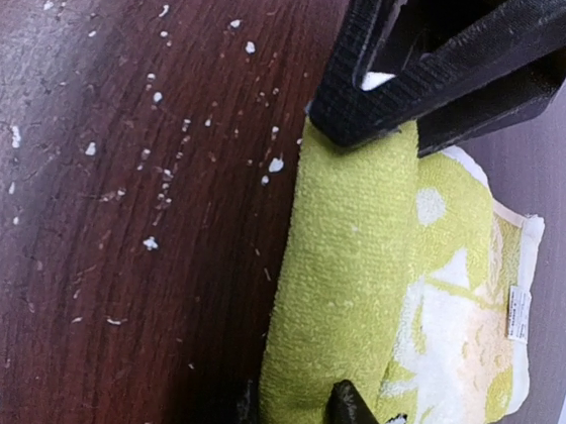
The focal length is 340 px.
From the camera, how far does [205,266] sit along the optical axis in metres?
0.09

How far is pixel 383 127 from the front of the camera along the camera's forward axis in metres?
0.08

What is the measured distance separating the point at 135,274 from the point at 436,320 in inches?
4.33

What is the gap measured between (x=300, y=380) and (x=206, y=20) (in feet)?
0.36

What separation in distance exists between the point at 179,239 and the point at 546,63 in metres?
0.13

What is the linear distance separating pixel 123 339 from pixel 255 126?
0.07 meters

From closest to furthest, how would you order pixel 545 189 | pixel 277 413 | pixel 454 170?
pixel 277 413 → pixel 454 170 → pixel 545 189

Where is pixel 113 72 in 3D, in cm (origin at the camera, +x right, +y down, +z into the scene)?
(-4.6, -3.8, 8.1)

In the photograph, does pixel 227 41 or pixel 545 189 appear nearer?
pixel 227 41

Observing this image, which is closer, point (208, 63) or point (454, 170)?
point (208, 63)

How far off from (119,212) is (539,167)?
0.31m

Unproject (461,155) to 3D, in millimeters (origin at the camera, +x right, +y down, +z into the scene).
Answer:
(81, -25, 140)

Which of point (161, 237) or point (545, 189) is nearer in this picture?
point (161, 237)

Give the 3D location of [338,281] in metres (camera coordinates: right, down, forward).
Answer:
(0.014, 0.017, 0.083)

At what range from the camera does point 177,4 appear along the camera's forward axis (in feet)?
0.30

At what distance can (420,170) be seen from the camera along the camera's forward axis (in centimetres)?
12.3

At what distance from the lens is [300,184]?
3.49 inches

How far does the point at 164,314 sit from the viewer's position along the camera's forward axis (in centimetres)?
8.5

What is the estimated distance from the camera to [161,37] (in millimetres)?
88

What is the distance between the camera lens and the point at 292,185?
0.11 meters

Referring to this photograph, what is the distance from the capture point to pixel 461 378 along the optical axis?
127 mm

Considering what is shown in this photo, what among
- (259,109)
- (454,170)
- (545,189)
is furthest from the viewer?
(545,189)

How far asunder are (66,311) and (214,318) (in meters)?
0.04
